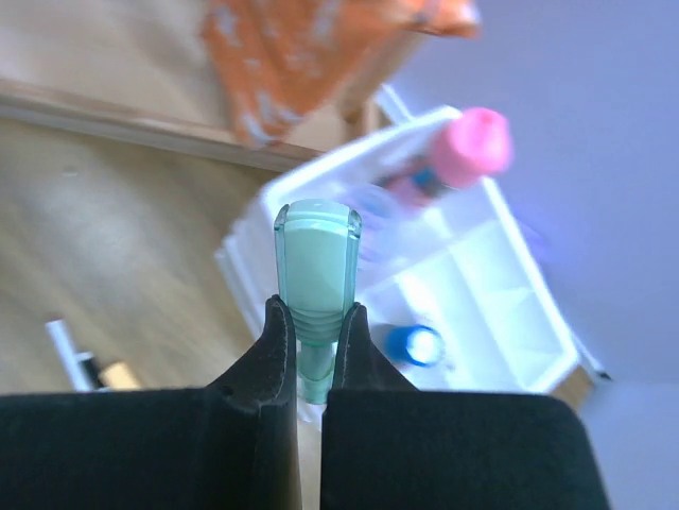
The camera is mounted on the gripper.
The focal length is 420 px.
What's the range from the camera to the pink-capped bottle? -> 24.6 centimetres.
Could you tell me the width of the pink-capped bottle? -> 3.8 centimetres.
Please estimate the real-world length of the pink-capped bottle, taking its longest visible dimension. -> 9.5 centimetres.
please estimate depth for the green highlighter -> 12.6 centimetres.
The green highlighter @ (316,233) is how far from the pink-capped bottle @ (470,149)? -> 15.6 centimetres.
